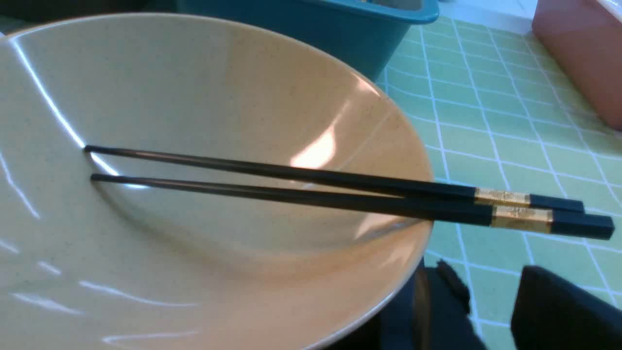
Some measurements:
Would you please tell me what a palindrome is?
A palindrome is a word or phrase that reads the same forwards and backwards.
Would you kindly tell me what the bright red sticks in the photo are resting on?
They're black, resting on a bowl.
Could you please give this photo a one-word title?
Chopsticks
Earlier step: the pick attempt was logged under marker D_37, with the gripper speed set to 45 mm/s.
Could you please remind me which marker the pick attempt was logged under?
Marker D_37
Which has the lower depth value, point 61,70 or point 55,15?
point 61,70
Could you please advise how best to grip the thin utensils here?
Gently, by their thicker ends.
